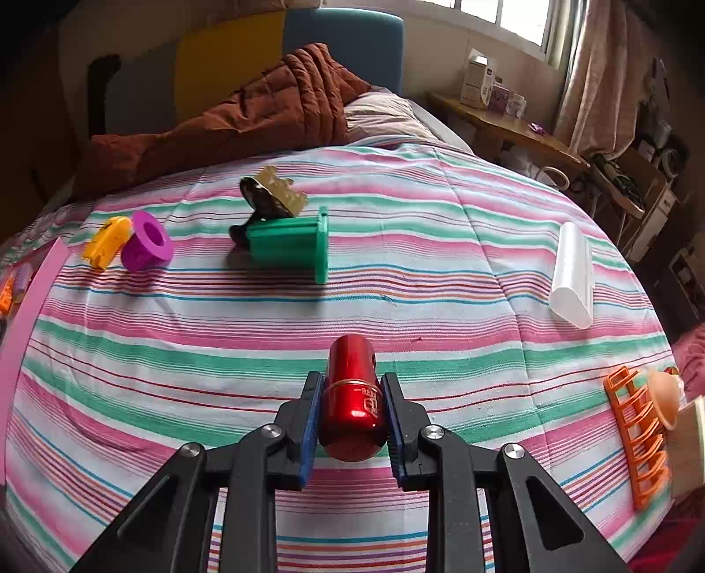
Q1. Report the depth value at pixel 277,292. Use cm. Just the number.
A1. 18.6

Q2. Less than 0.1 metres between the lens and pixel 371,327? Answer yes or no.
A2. no

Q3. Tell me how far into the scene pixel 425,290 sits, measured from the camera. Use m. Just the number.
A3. 0.195

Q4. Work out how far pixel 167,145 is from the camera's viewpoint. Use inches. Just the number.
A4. 10.5

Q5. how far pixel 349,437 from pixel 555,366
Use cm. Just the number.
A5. 16.8

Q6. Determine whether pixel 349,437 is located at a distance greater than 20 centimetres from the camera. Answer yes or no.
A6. no

